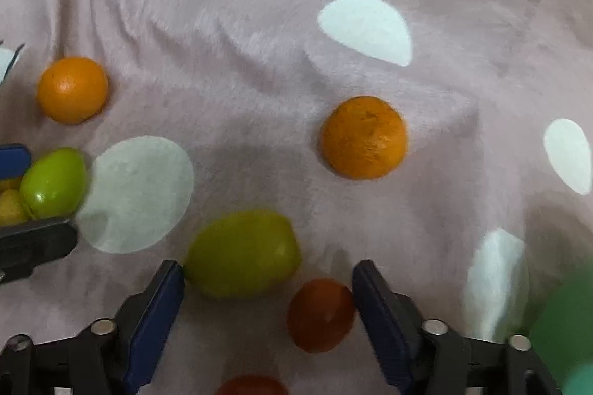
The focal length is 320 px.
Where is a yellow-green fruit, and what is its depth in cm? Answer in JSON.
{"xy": [241, 254], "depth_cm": 10.6}
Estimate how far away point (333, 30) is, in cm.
18.0
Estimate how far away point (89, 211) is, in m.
0.144
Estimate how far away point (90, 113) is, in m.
0.164
